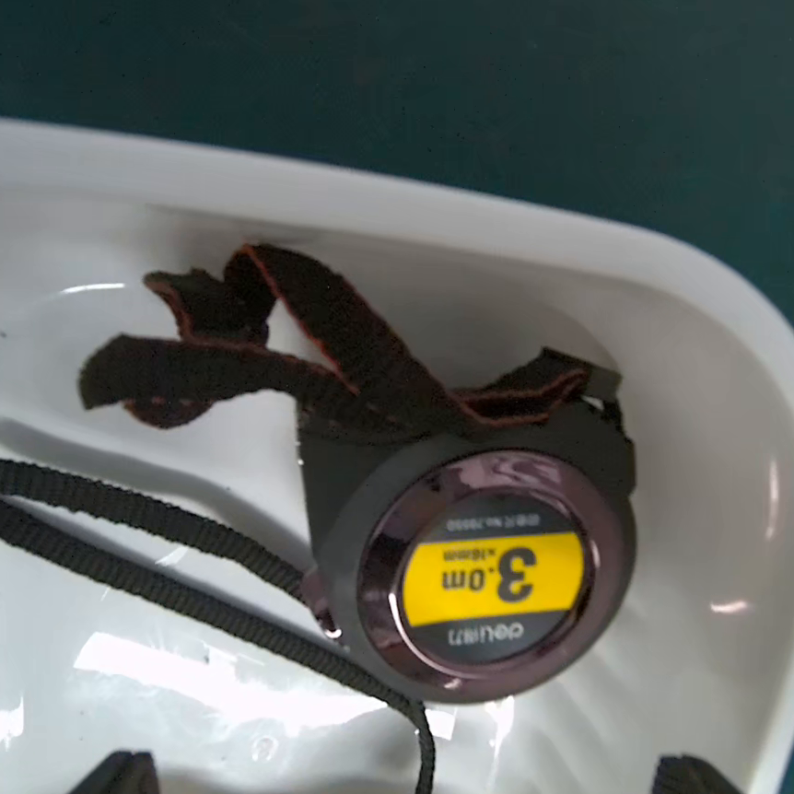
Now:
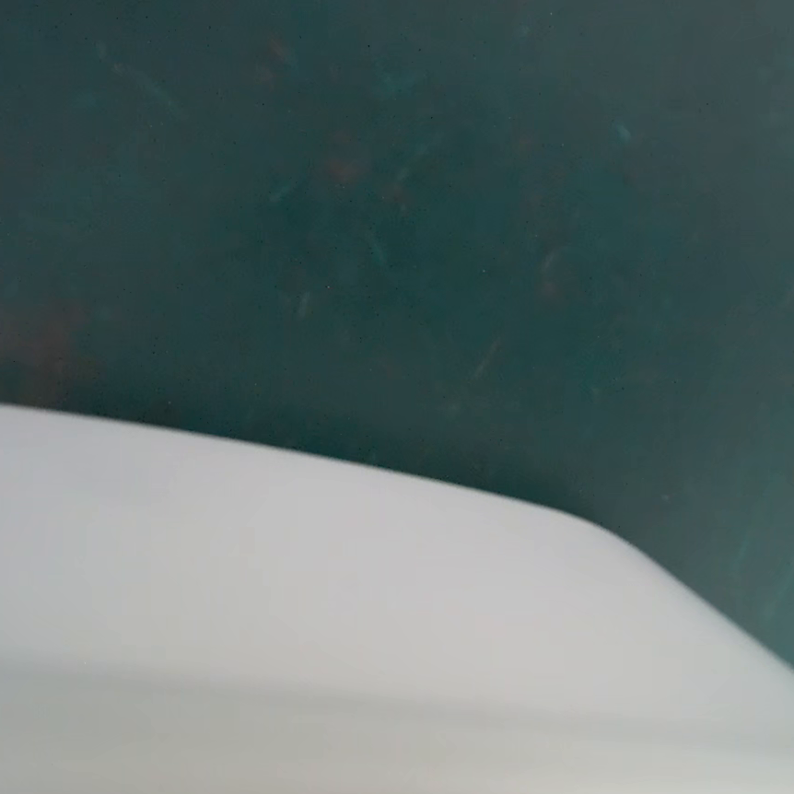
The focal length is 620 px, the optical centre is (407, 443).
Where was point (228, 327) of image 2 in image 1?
hidden
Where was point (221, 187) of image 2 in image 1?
[297, 96]
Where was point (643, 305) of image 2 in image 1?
[566, 159]
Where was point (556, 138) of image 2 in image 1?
[500, 52]
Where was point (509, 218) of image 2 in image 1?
[475, 106]
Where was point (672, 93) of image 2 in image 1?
[569, 19]
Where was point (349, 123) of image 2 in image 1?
[372, 51]
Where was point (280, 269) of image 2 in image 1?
[335, 147]
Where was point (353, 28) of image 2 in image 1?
out of view
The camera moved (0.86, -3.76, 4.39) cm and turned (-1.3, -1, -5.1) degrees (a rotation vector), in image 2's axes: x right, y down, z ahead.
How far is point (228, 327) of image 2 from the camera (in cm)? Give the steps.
Match in image 1: hidden, so can't triangulate
Depth ≈ 7.7 cm
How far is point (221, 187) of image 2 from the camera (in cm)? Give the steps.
Match in image 1: (297, 96)
Lens distortion: small, but non-square pixels can throw off triangulation
Depth ≈ 7.2 cm
